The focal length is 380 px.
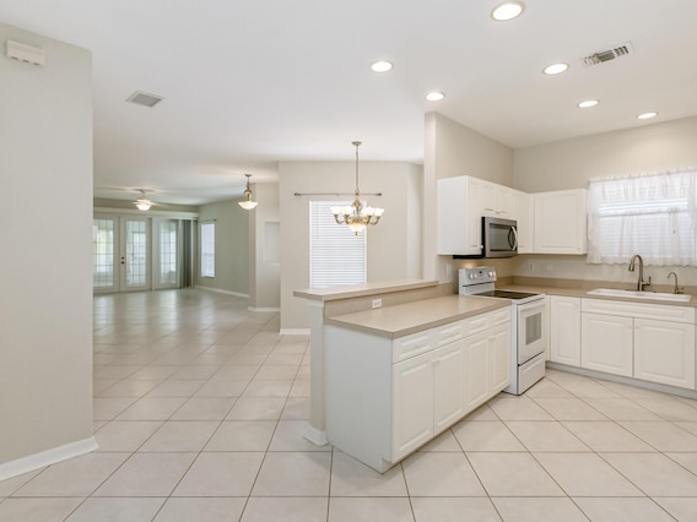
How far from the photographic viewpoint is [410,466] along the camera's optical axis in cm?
243

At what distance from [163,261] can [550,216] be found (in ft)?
37.0

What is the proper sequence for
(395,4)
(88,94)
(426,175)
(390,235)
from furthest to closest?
(390,235), (426,175), (88,94), (395,4)

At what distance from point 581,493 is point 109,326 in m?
7.17

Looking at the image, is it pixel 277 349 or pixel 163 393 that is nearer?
pixel 163 393

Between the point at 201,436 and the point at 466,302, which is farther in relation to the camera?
the point at 466,302

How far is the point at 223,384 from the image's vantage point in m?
3.93

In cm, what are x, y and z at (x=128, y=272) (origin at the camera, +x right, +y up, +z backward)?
(-652, -35, -1135)

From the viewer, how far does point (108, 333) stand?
617 centimetres

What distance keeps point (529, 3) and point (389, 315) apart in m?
2.10

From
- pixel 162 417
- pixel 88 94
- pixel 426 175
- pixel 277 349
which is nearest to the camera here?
pixel 88 94

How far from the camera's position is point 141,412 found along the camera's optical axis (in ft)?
10.7

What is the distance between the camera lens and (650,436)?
276 centimetres

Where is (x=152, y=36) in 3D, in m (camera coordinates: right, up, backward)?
(-1.27, 1.47, -2.49)

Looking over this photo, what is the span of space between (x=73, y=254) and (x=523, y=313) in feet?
12.1

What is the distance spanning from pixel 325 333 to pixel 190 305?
7414 mm

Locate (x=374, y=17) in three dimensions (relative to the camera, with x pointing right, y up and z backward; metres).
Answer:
(0.16, 1.45, -2.25)

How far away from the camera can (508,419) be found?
3.06 m

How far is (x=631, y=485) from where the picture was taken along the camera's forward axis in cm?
220

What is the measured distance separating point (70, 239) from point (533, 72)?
358cm

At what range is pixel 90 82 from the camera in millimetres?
2628

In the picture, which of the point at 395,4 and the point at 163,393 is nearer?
the point at 395,4

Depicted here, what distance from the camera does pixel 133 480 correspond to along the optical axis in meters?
2.30
